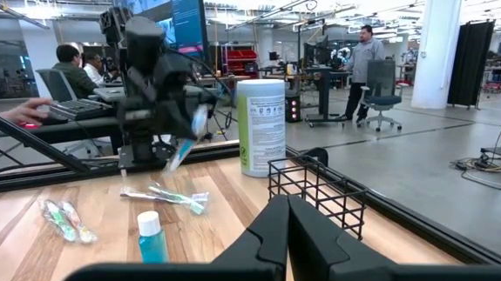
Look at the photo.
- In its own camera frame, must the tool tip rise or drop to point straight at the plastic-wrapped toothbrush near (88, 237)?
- Down.
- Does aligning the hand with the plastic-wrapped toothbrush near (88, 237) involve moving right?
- Nope.
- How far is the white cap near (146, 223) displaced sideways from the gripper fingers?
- 12.6 cm left.
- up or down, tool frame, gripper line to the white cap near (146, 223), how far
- 10.9 cm down.
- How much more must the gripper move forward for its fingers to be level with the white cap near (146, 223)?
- 14.8 cm.
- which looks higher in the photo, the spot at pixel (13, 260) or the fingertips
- The fingertips.
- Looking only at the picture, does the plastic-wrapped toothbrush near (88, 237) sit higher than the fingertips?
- Nope.
